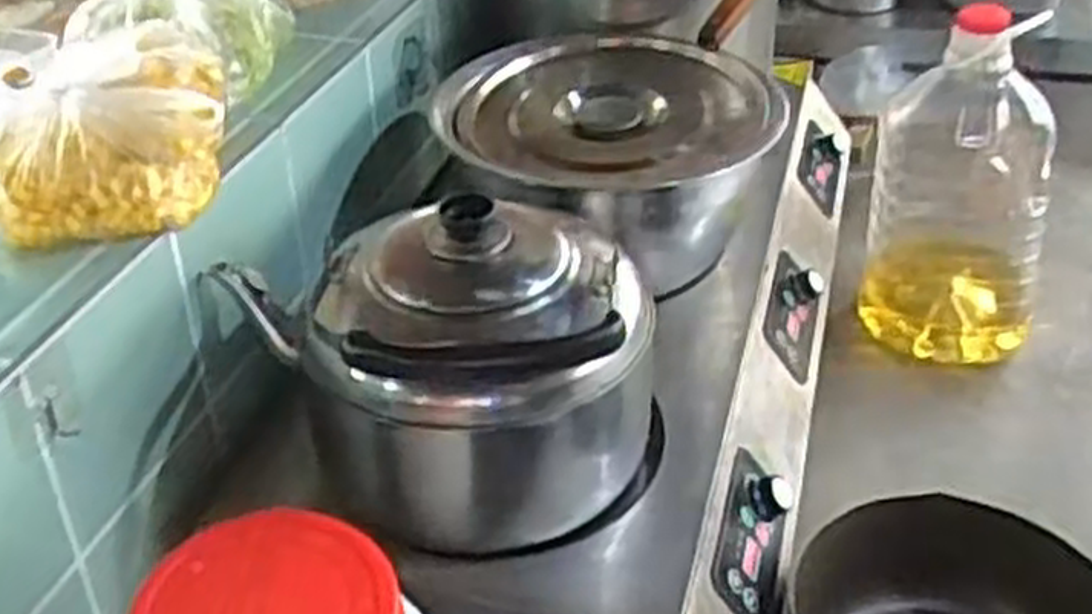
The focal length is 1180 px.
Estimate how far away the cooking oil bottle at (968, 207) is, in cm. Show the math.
Opposite edges: (982, 3), (938, 363)
Physical span ≈ 33.6 cm
Apparent span = sqrt((982 - 938)^2 + (363 - 3)^2) = 363 px
Distance from the camera = focal length * physical span / apparent span = 1180 * 33.6 / 363 = 109.2 cm
